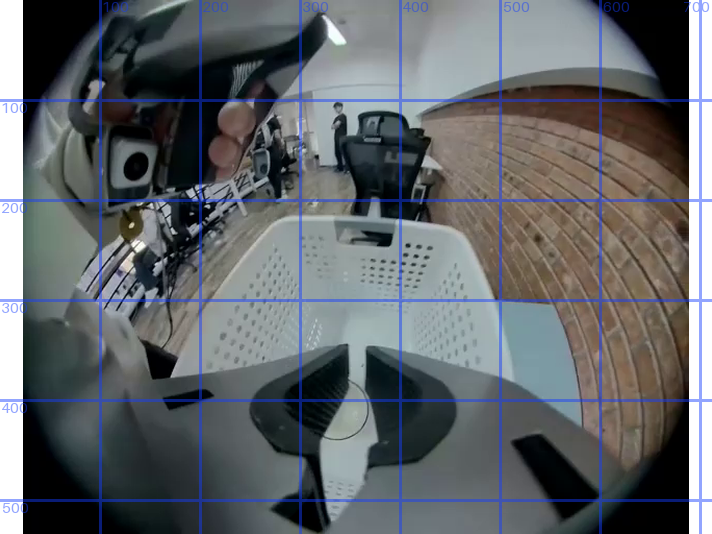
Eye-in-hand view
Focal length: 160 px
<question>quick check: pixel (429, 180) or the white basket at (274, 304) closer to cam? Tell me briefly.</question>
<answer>Should be the white basket at (274, 304).</answer>
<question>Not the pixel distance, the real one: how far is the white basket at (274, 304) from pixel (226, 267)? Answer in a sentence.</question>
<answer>I get 1.846 m.</answer>
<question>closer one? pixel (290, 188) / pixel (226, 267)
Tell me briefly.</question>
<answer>pixel (226, 267)</answer>
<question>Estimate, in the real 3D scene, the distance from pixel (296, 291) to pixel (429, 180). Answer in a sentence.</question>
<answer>I'd say 1.171 m.</answer>
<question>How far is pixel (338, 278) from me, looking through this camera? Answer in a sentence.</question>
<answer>Pixel (338, 278) sits about 0.265 m away.</answer>
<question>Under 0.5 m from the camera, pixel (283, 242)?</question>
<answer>yes</answer>
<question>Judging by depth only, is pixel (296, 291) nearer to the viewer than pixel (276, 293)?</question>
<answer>no</answer>
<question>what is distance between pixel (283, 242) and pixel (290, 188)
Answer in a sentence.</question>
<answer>I get 3.136 m.</answer>
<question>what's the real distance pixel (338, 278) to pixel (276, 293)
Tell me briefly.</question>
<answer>About 0.103 m, straight-line.</answer>
